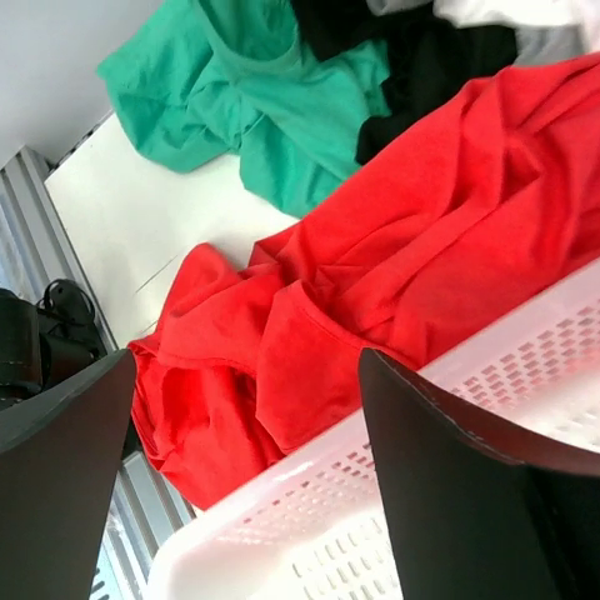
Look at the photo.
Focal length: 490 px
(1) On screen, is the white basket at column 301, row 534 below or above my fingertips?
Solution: In the 2D image, the white basket at column 301, row 534 is below the fingertips.
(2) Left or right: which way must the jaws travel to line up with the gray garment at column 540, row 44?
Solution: I'm going with right.
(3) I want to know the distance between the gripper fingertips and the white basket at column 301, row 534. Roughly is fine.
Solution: 224 millimeters, roughly.
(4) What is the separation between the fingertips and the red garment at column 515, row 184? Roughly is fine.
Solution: 242 millimeters from the fingertips.
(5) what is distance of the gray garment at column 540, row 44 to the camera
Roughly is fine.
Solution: Around 305 millimeters.
